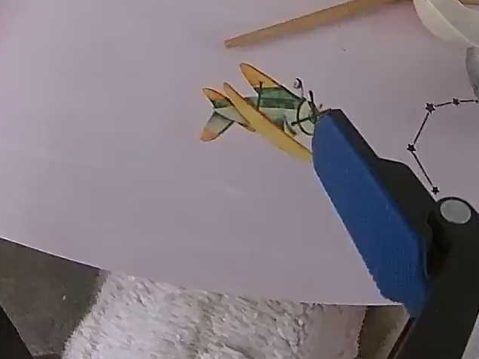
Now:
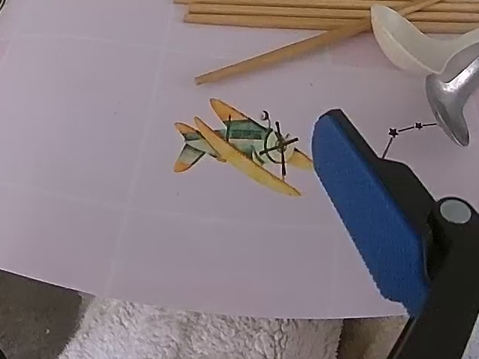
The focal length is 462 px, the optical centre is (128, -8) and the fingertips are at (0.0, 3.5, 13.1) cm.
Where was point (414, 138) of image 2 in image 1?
[451, 115]
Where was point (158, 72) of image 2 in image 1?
[185, 33]
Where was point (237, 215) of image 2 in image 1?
[266, 189]
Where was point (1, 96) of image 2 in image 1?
[18, 56]
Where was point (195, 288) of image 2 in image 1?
[217, 265]
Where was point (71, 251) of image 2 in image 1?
[88, 224]
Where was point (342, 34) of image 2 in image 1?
[379, 0]
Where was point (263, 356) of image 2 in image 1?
[285, 341]
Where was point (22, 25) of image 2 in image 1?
out of view
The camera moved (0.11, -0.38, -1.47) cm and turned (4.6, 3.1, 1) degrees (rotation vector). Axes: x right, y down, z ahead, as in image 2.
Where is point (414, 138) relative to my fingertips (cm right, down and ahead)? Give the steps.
Same point in image 1: (451, 115)
Lens distortion: too large to triangulate
Depth by eye ~ 20.2 cm
Right of the camera ~ 15.2 cm
Down from the camera ~ 7.8 cm
Offset = (right, down, depth) - fingertips = (15.2, 7.8, 20.2) - (0.0, 3.5, 13.1) = (15.2, 4.3, 7.1) cm
Would closing now pinch that exact spot? no
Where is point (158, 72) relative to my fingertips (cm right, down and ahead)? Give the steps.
Same point in image 1: (185, 33)
Lens distortion: small
Corrected for the turn = (185, 33) rotated by (-4.6, -3.1, -1) degrees = (161, 70)
Parallax in x = 161 - 158 = 3 px, too small to triangulate
Depth by eye ~ 25.1 cm
Right of the camera = (x - centre x) * depth / focal length = (158 - 128) * 25.1 / 462 = 1.6 cm
Down from the camera = (y - centre y) * depth / focal length = (72 - (-8)) * 25.1 / 462 = 4.3 cm
Offset = (right, down, depth) - fingertips = (1.6, 4.3, 25.1) - (0.0, 3.5, 13.1) = (1.6, 0.8, 12.0) cm
Would closing now pinch that exact spot? no
